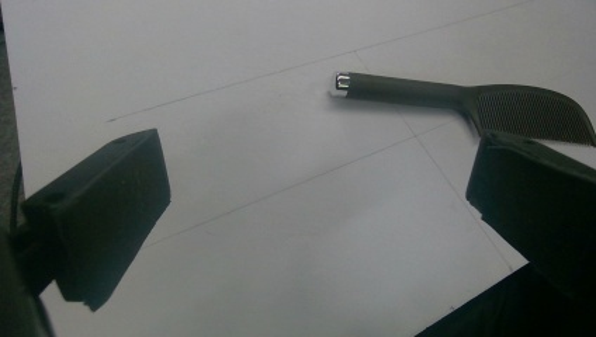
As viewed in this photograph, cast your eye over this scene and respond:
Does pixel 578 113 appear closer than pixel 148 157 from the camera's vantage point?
No

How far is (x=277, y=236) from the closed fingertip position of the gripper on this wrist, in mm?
91

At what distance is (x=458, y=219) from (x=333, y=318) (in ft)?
0.35

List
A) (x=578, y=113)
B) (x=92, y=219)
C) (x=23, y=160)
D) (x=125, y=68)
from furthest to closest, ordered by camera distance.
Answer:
(x=578, y=113)
(x=125, y=68)
(x=23, y=160)
(x=92, y=219)

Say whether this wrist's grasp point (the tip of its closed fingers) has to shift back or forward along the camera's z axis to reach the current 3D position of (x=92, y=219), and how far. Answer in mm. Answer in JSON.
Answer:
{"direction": "back", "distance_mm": 47}

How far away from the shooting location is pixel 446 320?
17.4 centimetres

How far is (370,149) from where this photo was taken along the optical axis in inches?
8.66

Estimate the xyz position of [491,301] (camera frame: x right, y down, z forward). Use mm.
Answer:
(116, 80, 182)

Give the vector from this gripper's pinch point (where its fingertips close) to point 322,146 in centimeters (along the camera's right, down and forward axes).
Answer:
(1.3, -1.1, 10.9)

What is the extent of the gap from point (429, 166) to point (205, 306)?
0.565 feet

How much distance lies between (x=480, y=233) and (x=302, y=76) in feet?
0.56

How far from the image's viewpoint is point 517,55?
283 mm

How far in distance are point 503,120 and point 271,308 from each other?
0.726 feet

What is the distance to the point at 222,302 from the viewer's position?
165 millimetres

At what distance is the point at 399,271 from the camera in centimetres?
18.3

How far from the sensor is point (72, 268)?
0.187 feet

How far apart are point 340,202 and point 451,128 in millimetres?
113

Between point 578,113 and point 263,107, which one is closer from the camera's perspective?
point 263,107

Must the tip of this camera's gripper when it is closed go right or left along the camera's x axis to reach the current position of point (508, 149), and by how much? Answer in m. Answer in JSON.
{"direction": "right", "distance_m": 0.048}

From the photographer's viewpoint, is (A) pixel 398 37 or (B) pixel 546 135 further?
(A) pixel 398 37

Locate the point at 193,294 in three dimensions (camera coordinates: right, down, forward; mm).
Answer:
(-57, 68, 166)

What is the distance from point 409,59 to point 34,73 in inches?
11.47

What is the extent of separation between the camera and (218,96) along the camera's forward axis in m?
0.23

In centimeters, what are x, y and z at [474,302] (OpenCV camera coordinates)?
(10.5, 8.0, 18.0)

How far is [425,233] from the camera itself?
7.71 inches

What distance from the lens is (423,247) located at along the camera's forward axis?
0.629 feet

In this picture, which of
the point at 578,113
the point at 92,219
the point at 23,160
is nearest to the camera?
the point at 92,219
